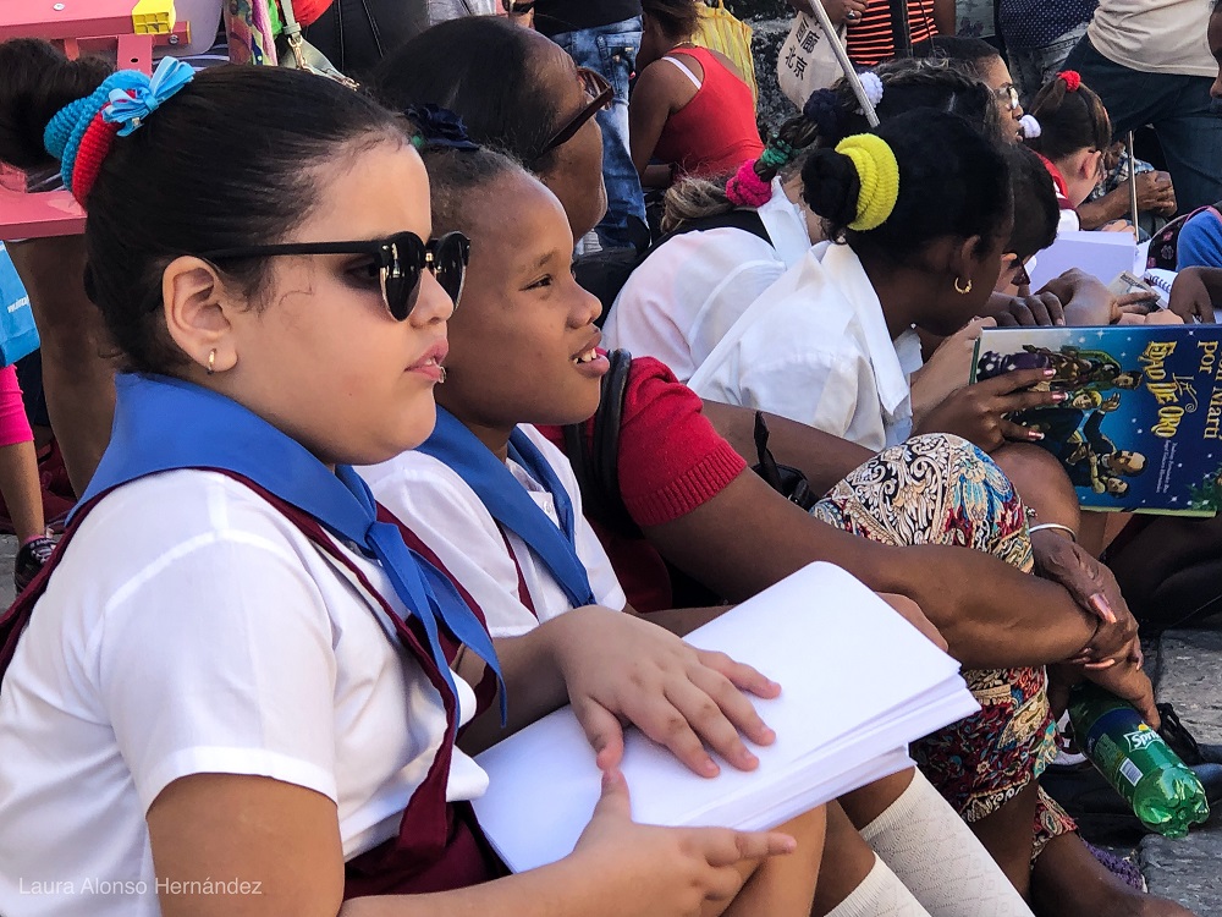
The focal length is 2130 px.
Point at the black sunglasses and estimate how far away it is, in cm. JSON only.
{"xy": [385, 262], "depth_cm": 127.9}
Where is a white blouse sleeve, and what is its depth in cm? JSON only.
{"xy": [221, 664], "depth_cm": 113.4}
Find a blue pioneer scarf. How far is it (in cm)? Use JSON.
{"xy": [287, 477], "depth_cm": 124.3}
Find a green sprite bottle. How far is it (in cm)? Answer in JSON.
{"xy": [1137, 762], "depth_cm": 191.0}
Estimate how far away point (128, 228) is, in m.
1.288
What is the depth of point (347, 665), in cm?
122.3
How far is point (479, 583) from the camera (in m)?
1.474
